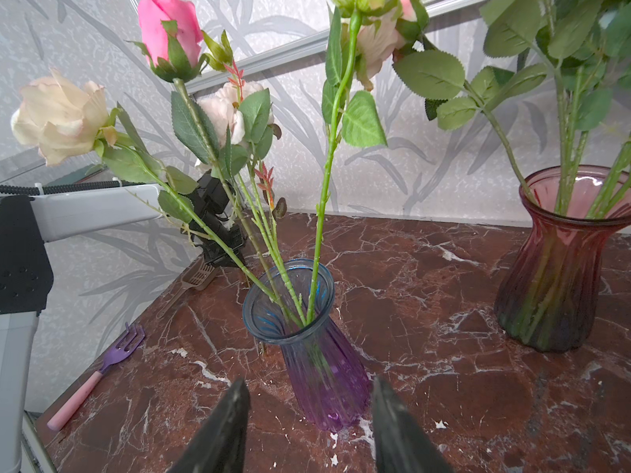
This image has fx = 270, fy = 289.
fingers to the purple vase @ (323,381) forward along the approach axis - 0.145 meters.
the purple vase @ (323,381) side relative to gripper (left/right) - Right.
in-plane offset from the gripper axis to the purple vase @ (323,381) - Right: 0.022 meters and down: 0.190 meters.
